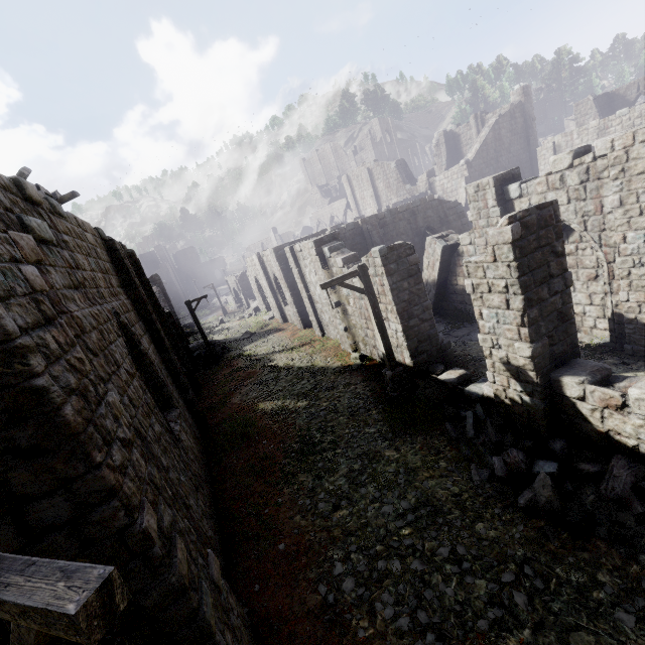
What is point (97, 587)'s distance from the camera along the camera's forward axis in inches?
54.7

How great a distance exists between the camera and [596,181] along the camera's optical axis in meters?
8.77

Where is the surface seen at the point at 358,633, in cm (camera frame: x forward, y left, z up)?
(501, -56, -483)

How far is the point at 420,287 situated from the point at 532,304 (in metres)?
4.74

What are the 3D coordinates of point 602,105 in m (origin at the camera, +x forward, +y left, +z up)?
(35.44, -30.73, 23.86)

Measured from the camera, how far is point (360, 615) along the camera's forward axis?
523 centimetres

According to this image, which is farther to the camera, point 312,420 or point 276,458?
point 312,420

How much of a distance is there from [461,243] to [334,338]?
871 centimetres

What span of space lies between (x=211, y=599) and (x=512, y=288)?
22.5 ft

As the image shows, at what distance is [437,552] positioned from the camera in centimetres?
580

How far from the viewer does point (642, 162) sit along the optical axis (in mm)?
7520

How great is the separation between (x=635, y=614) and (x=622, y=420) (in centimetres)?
274

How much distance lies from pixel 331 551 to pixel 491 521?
3.15m

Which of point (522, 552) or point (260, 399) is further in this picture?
point (260, 399)

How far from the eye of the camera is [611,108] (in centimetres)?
3603

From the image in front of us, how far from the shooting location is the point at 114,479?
333 centimetres

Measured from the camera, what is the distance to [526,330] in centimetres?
621

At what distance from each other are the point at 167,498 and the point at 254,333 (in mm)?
24339

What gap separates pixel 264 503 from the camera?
8.32 m

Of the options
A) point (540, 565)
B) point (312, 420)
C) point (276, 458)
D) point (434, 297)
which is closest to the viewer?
point (540, 565)

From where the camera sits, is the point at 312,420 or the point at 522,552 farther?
the point at 312,420

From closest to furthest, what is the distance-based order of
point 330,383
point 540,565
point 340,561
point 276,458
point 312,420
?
point 540,565, point 340,561, point 276,458, point 312,420, point 330,383

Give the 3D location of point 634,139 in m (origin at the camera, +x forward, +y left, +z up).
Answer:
(7.48, -7.24, 4.24)
